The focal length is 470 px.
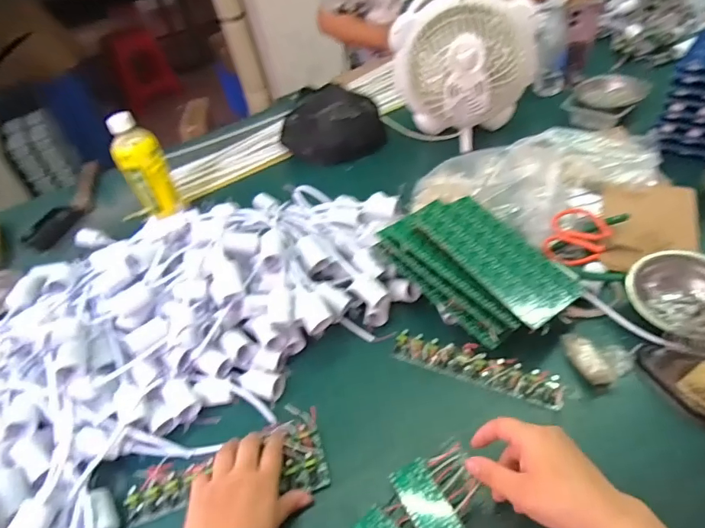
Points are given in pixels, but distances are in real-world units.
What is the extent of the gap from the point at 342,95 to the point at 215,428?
738 mm

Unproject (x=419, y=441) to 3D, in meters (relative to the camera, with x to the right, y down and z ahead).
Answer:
(0.080, 0.212, 0.545)

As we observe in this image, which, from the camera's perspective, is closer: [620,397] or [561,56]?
[620,397]

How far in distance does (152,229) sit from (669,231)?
0.770 meters

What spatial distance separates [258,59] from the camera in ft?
8.861

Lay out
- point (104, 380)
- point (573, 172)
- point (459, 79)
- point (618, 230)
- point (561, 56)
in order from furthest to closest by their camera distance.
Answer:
point (561, 56), point (459, 79), point (573, 172), point (618, 230), point (104, 380)

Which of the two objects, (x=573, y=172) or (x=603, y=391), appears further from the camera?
(x=573, y=172)

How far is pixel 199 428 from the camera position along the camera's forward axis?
561mm

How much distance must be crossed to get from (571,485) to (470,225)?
13.75 inches

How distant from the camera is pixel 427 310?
620 millimetres

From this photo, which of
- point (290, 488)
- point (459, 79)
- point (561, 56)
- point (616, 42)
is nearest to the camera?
point (290, 488)

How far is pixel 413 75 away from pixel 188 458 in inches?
29.15

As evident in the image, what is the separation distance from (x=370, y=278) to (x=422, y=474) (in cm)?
25.2

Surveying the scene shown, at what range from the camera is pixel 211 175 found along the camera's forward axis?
1079mm

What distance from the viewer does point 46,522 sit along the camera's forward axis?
46.2cm

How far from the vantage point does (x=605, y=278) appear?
593 mm

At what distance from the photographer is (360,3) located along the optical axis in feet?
4.862

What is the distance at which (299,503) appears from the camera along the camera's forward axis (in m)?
0.458

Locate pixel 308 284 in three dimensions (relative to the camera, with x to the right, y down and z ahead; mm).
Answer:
(-57, 27, 612)

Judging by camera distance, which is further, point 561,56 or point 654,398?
point 561,56

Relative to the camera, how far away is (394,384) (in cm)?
56.9

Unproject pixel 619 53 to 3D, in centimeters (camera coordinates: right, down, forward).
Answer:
(67.2, -52.7, 115.3)

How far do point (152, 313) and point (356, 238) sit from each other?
28.7cm
